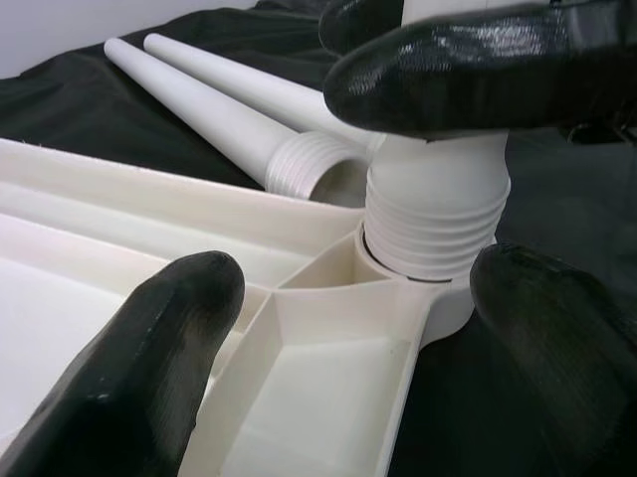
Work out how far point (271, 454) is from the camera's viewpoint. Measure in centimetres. About 12.7 centimetres from the camera.
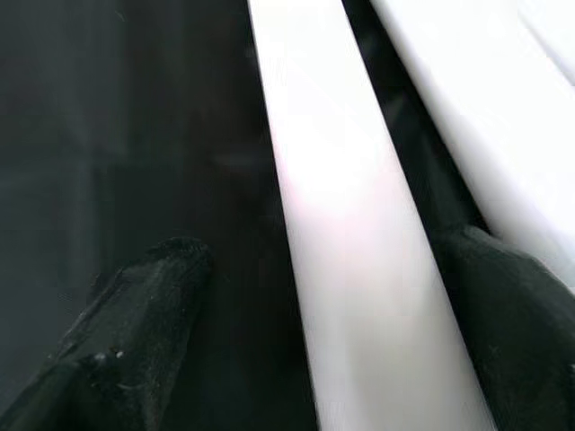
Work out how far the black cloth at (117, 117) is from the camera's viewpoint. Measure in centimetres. About 11.9 centimetres from the camera.
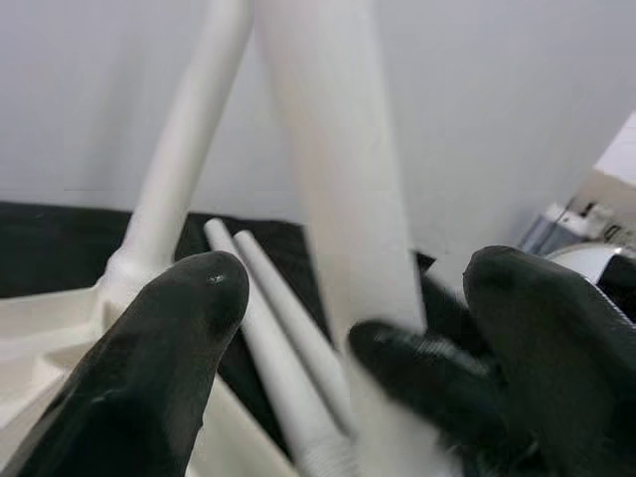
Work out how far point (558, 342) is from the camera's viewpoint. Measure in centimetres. About 6.9 centimetres from the camera.
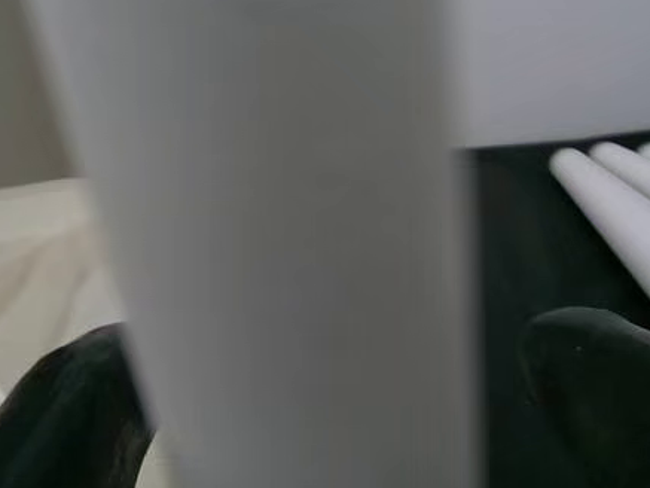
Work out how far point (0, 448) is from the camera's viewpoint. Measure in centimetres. About 6.2 centimetres from the camera.
